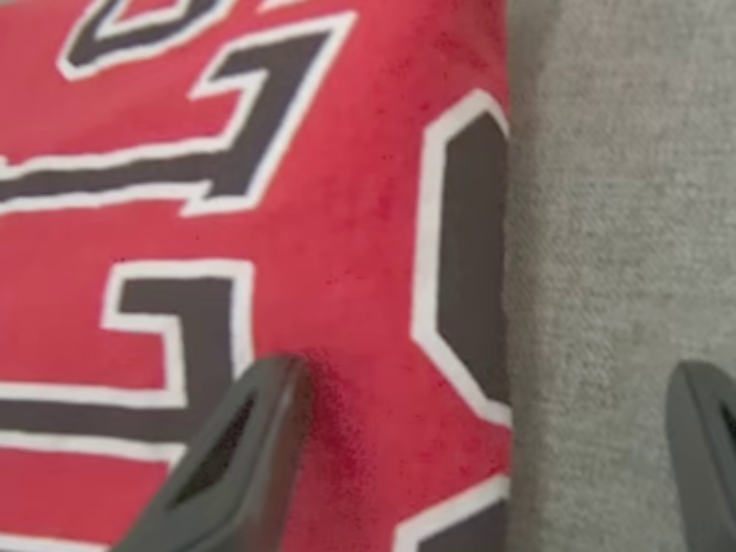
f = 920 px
Report the point-to-point distance between the spot at pixel (236, 493) and the spot at pixel (405, 126). Give it in metres. Just the number.
0.05
Camera distance of the spot at pixel (236, 493) (metres)? Just the number.
0.09
Say the depth of the spot at pixel (362, 423). Give it in metres. Just the number.
0.11
Tell me how far into the scene the spot at pixel (405, 126) sits, measured from the camera. Give it in metres. Just the number.
0.12
Is the separation between the spot at pixel (240, 470) and the camera under 0.2 m? Answer yes or no.
yes
Where along the depth axis is the spot at pixel (600, 272), counting from the camera (metres)? Just the number.
0.12
Quick one: depth of the spot at pixel (375, 167) (metres)? Just the number.
0.12
Please report the distance between the lens and the spot at pixel (568, 298). Give it in metres. Just the number.
0.12
